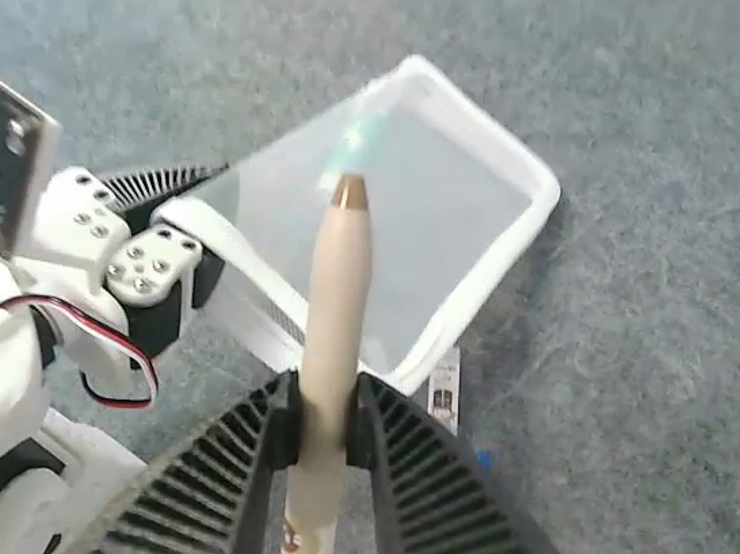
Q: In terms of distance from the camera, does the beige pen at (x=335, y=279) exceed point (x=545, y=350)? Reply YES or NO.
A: NO.
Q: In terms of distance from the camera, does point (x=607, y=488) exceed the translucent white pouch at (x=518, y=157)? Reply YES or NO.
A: NO.
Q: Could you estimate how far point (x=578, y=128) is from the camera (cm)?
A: Around 44.9 cm.
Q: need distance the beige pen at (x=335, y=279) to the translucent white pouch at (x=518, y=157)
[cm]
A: Around 33.9 cm.
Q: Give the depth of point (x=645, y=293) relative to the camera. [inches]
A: Around 15.5 in.
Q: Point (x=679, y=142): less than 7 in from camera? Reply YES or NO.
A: NO.
